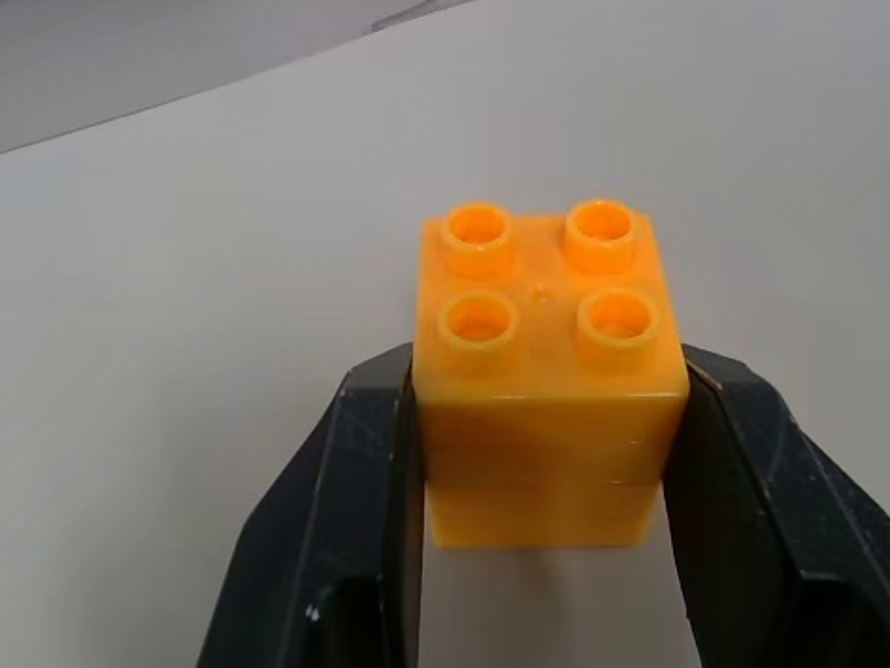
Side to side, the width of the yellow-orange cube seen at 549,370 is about 30 mm.
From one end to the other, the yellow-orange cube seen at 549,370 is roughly 43 mm.
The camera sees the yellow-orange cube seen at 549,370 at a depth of 84 mm.
